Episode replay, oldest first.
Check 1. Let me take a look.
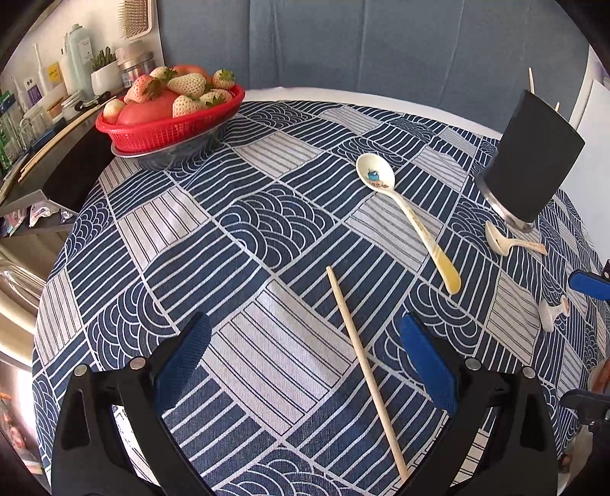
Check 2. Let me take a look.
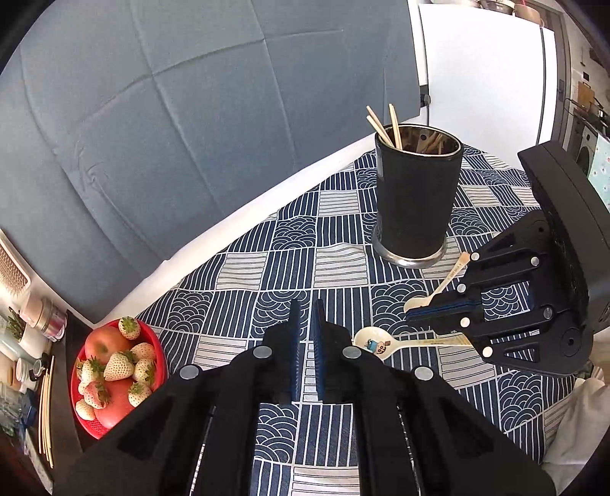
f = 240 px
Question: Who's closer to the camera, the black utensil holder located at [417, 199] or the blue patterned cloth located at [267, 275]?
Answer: the black utensil holder

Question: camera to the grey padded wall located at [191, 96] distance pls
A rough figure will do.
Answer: 28 cm

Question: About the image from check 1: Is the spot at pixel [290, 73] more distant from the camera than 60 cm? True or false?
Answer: false

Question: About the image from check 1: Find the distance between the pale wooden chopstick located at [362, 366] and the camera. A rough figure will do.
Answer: 12 cm

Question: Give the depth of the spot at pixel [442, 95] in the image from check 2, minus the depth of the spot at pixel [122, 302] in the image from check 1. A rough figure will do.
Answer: 50 cm

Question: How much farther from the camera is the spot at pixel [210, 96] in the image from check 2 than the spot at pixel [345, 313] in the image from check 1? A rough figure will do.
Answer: 16 cm

